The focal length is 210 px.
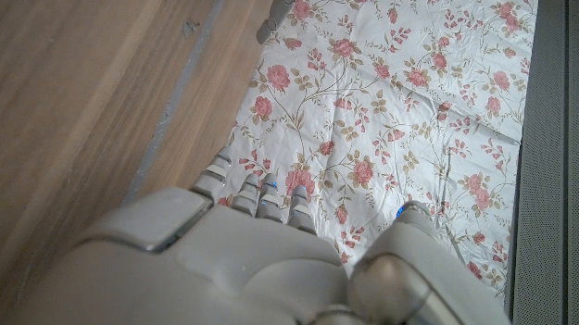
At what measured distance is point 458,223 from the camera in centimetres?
57.6

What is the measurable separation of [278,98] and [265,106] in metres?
0.04

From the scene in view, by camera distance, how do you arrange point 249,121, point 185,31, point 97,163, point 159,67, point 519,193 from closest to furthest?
point 97,163
point 159,67
point 185,31
point 249,121
point 519,193

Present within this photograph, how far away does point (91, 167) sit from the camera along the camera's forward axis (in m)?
0.15

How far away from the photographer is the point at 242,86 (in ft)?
1.56

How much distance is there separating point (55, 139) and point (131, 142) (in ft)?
0.20

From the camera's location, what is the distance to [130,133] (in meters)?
0.18

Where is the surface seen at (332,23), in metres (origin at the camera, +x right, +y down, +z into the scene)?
(0.125, -0.373, 0.614)

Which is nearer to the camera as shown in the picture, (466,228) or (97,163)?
(97,163)

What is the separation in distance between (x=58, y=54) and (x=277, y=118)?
446mm

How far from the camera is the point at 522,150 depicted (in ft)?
2.10

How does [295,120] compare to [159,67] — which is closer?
[159,67]

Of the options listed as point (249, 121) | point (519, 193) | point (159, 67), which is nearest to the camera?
point (159, 67)

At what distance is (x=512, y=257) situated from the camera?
588 millimetres

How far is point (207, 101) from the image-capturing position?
12.60 inches

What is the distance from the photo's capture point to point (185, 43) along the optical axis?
0.726ft

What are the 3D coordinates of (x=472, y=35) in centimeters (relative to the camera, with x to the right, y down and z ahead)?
(60.4, -38.7, 68.6)

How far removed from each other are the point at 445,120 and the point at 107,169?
78.7cm

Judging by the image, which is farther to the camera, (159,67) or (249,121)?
(249,121)

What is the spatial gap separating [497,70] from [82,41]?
3.293 feet

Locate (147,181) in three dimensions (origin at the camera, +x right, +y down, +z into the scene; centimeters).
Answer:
(-15.6, 2.0, 22.9)

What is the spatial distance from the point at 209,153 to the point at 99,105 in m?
0.26

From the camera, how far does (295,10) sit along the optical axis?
603mm
